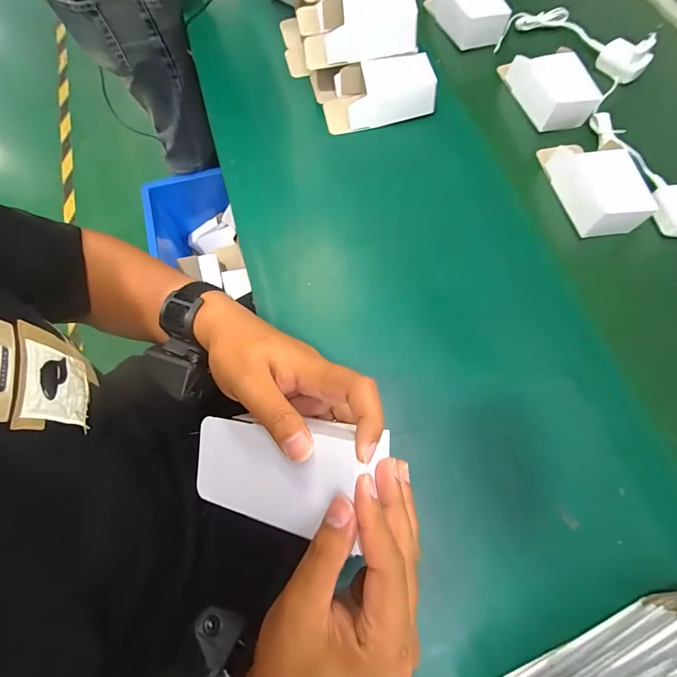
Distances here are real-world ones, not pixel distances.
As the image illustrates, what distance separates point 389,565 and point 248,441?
0.415ft

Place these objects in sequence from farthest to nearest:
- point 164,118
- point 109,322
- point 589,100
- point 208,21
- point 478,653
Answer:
point 164,118 → point 208,21 → point 589,100 → point 109,322 → point 478,653

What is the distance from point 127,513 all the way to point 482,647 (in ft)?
1.014

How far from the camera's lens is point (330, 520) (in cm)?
20.5

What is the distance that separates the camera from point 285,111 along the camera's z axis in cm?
54.5

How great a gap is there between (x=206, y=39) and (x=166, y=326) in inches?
21.67

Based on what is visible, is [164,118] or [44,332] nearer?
[44,332]

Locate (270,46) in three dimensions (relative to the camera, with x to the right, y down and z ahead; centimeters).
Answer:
(-11.0, -47.1, 59.3)

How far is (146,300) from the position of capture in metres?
0.352

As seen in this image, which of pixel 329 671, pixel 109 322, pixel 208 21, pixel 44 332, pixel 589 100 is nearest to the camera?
pixel 329 671

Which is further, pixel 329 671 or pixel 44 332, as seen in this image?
pixel 44 332

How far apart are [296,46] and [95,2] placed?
0.319 meters

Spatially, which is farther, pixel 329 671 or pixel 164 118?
pixel 164 118

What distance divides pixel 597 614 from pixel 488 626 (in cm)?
8.9

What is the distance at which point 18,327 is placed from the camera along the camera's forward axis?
23.2 centimetres

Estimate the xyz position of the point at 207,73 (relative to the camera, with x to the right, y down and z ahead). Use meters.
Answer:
(-0.204, -0.412, 0.570)

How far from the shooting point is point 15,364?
22.1 centimetres

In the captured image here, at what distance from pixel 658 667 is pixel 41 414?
0.430 m

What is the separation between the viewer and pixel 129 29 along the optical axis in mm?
614

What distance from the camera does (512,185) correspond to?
1.628 feet

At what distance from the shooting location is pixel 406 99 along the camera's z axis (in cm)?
48.2

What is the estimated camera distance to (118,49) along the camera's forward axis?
63.0 centimetres

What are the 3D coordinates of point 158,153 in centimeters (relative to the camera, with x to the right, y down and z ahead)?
(-98.9, -101.5, 201.3)
